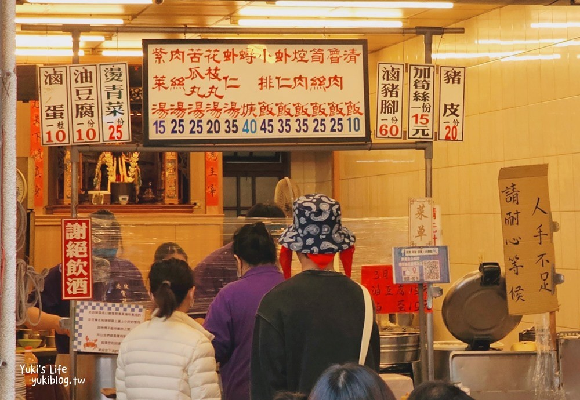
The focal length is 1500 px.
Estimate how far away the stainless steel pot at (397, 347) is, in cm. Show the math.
Endpoints: (380, 349), (419, 349)
True size: about 24.3 cm
Size in the image = 419 - 380 = 39 px
Depth = focal length * true size / size in the image = 1500 * 24.3 / 39 = 934.6 cm
